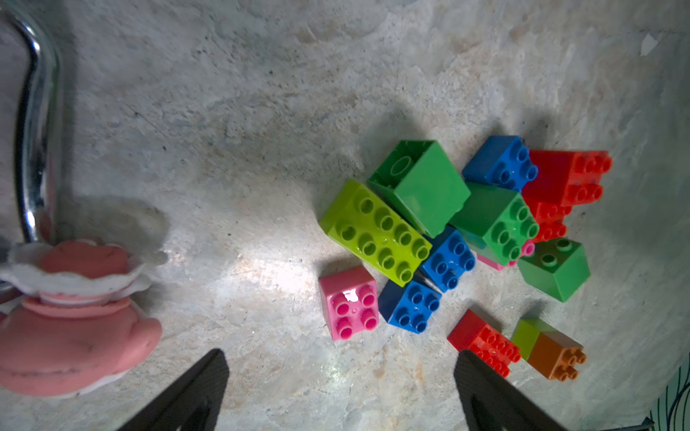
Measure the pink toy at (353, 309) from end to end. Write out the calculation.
Physical span ~ 3.6 cm
Endpoints: (341, 272), (360, 331)
Span in the image = sqrt((360 - 341)**2 + (331 - 272)**2) = 62 px
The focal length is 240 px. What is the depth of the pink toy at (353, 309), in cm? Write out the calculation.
Distance = focal length * physical span / span in the image = 240 * 3.6 / 62 = 13.9 cm
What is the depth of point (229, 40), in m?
0.104
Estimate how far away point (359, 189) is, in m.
0.122
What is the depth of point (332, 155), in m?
0.133
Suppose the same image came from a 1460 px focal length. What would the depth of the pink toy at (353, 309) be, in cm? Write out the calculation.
Distance = focal length * physical span / span in the image = 1460 * 3.6 / 62 = 84.8 cm
